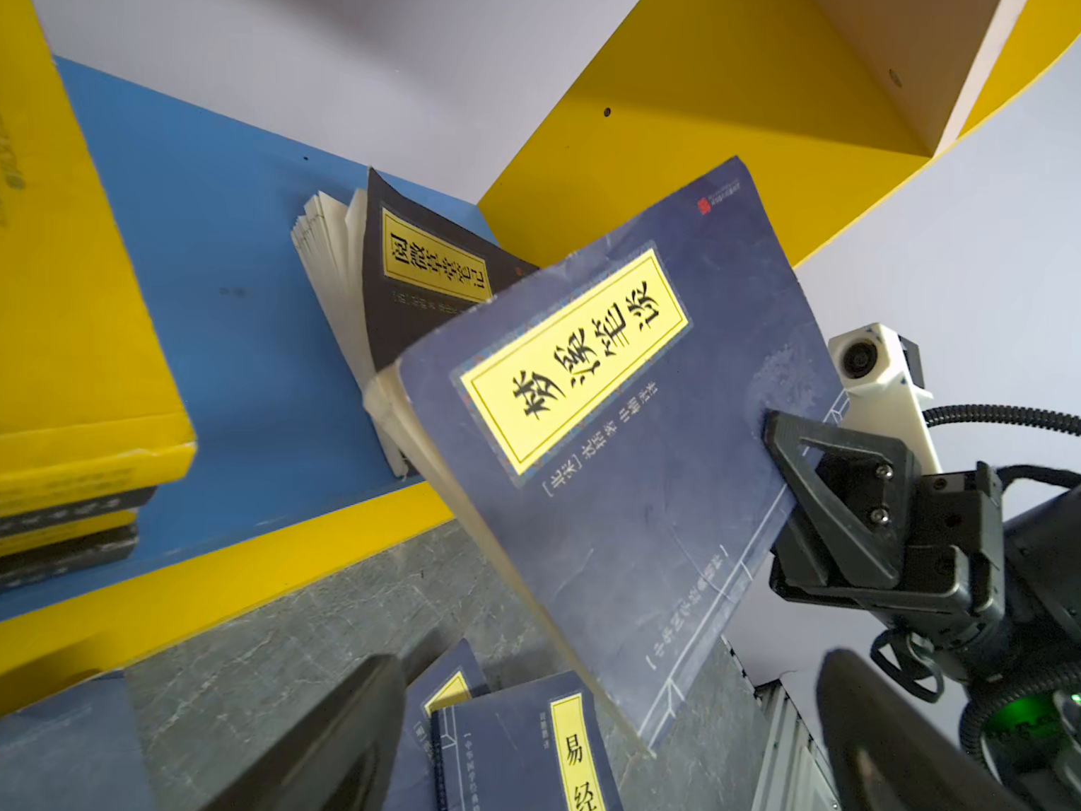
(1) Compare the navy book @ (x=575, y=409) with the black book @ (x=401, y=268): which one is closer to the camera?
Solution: navy book
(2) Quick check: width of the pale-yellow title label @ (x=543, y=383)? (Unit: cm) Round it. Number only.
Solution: 3
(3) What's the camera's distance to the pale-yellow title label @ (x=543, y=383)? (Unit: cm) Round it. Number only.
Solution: 13
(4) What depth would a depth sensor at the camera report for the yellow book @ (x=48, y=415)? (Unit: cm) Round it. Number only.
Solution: 9
